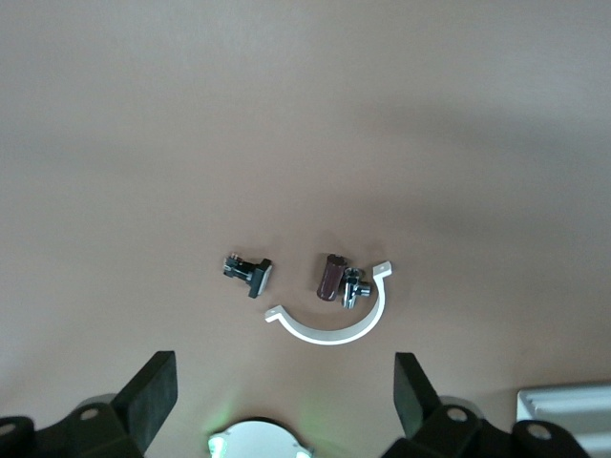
Operator: Relative to the camera, is the point at x=547, y=204 farther off than the point at x=179, y=314? (Y/N)
Robot: N.
Operator: From where the camera sits, does the point at x=59, y=19 lie nearer than the point at x=326, y=320? (Y/N)
Robot: Y.
Operator: What is the distance between the point at x=179, y=314 and the point at x=326, y=320, measured point to point? Answer in cm.
Robot: 23.3cm.
